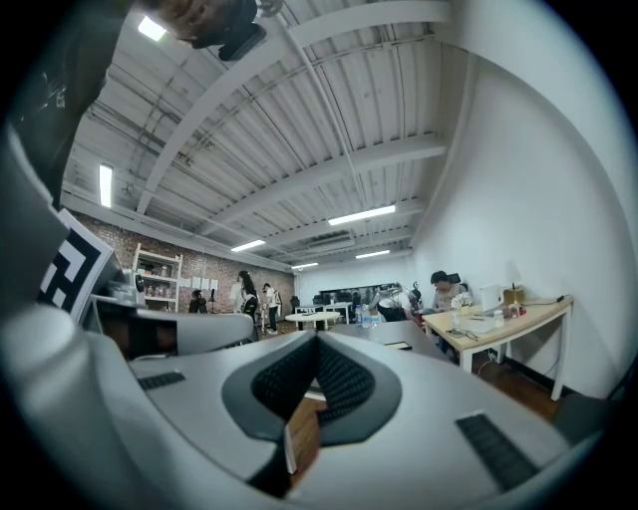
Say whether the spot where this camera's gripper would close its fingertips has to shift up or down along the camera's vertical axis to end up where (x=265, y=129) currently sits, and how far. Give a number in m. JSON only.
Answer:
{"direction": "up", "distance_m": 1.652}

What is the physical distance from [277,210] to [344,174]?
185.8 cm

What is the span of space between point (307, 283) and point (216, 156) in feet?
16.747

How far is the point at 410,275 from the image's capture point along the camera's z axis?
189.93 inches

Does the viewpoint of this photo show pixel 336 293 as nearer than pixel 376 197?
No

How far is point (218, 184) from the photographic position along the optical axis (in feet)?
7.547

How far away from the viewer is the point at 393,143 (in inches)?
67.91

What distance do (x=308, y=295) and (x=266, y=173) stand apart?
4651mm

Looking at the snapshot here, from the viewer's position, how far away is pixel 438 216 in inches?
103.98

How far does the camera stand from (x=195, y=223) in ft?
10.915

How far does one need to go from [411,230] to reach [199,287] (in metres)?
6.820

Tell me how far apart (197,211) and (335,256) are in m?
4.546

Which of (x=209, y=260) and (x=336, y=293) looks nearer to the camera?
(x=209, y=260)

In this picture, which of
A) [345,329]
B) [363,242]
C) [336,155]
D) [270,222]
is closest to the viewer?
[345,329]

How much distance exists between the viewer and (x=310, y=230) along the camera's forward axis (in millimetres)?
4091

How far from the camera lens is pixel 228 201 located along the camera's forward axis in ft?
9.153

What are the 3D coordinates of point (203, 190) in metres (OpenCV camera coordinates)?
(-2.239, -1.207, 2.346)

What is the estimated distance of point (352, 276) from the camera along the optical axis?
5.555 meters

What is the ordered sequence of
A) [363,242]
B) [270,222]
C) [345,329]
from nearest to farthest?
[345,329], [270,222], [363,242]

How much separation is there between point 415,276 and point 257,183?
548.2 cm

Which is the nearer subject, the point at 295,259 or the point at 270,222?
the point at 270,222

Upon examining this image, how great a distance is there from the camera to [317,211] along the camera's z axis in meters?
3.538

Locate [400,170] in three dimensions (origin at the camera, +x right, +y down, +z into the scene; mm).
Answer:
(1483, -1512, 2350)

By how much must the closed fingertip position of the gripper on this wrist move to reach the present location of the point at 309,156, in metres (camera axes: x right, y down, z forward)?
(-0.146, -1.532, 1.956)

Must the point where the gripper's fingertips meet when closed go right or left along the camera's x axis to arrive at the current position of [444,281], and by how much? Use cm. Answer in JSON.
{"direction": "right", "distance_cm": 177.4}

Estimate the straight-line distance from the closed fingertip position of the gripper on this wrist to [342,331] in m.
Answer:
1.377

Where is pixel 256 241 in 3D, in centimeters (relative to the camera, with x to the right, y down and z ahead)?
(-151.3, -27.5, 343.4)
